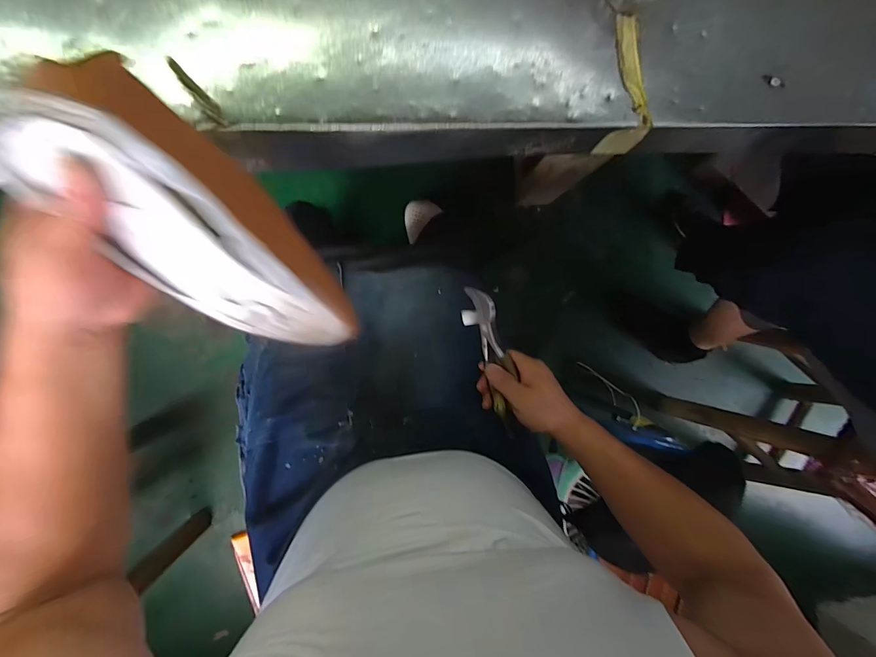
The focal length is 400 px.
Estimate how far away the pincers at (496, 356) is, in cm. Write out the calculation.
Endpoints: (465, 287), (513, 433)
Physical span ≈ 19.0 cm
Span in the image = sqrt((513 - 465)^2 + (433 - 287)^2) = 154 px
Depth = focal length * physical span / span in the image = 400 * 19.0 / 154 = 49.4 cm
